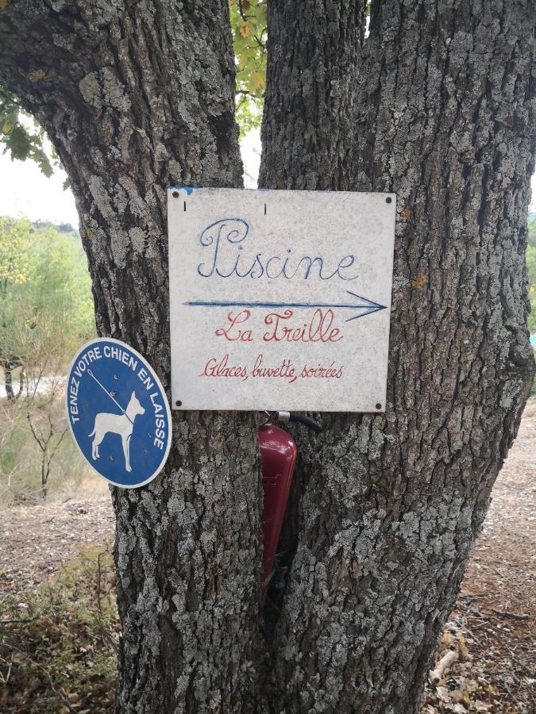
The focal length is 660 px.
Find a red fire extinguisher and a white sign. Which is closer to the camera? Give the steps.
Red fire extinguisher: at (276, 480), depth ≈ 136.0 cm
White sign: at (280, 298), depth ≈ 119.0 cm
Compare the depths: 119.0 < 136.0
Closer: white sign
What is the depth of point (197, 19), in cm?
112.7
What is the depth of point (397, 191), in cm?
117.7
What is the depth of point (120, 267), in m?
1.161
